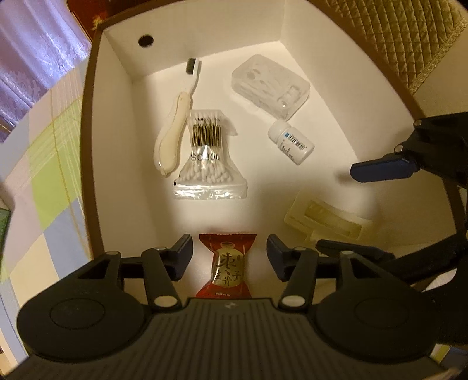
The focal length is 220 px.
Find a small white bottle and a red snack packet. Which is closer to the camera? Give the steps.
Small white bottle: at (291, 142), depth ≈ 20.7 cm
Red snack packet: at (225, 269), depth ≈ 17.4 cm
Comparison: 17.4 < 20.7
Answer: red snack packet
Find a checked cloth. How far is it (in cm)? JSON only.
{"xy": [44, 175], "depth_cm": 24.3}
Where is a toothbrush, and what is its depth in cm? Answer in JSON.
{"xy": [173, 131], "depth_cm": 23.0}
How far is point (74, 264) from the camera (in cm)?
20.7
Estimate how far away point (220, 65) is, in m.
0.273
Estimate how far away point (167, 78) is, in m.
0.270
